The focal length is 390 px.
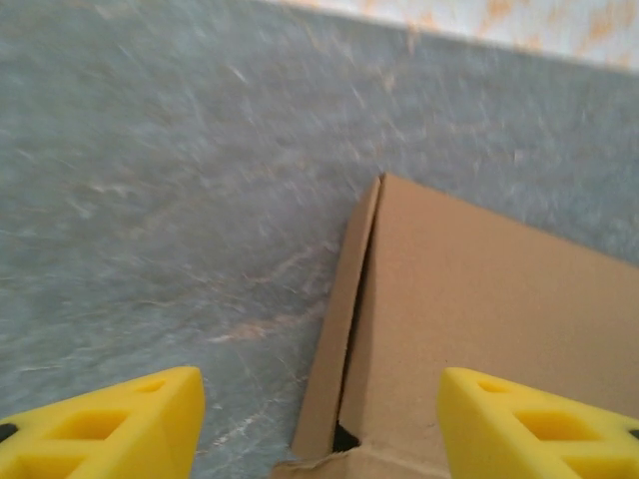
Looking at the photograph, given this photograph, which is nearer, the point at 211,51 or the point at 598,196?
the point at 211,51

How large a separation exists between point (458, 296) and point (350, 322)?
60 millimetres

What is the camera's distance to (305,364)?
23.9 centimetres

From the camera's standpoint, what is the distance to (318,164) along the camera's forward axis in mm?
304

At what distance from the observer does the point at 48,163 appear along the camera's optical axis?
9.83 inches

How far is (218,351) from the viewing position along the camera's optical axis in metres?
0.230

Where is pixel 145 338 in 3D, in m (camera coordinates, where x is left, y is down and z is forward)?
(0.097, 0.056, 0.223)

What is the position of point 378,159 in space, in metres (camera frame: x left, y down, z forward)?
(-0.052, -0.066, 0.321)

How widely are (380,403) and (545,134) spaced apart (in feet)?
1.146

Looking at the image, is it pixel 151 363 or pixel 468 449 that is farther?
pixel 151 363

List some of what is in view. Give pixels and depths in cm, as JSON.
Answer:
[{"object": "box", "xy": [480, 299], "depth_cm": 21.4}]

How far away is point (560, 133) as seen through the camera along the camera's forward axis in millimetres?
398

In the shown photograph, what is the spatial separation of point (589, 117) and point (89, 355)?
0.511 m

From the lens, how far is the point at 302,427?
0.701ft

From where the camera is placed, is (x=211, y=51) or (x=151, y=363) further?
(x=211, y=51)

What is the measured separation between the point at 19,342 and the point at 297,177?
0.196 m

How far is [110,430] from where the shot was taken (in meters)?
0.073

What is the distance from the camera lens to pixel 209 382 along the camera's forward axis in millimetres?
222
